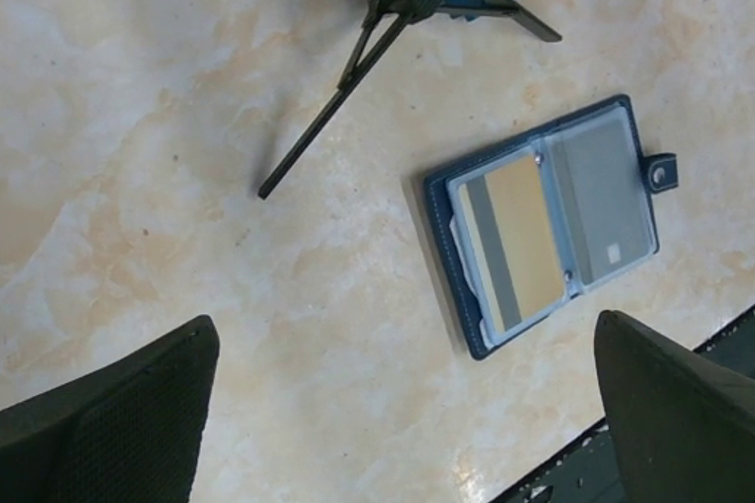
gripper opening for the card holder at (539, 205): 10.0 cm
